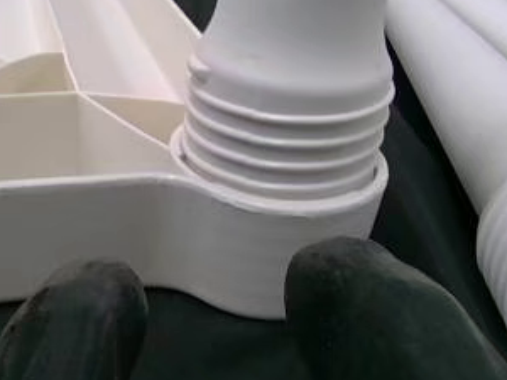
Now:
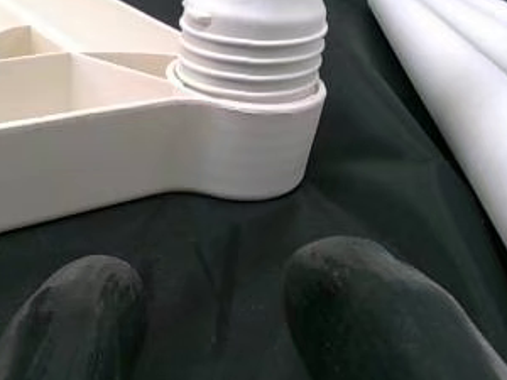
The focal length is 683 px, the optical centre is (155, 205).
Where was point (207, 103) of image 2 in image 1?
moved
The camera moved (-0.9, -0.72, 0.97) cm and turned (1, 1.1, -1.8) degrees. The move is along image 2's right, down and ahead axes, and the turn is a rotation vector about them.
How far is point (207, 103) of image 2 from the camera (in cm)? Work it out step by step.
In image 1: it moved, so can't triangulate
Estimated depth ≈ 19.3 cm
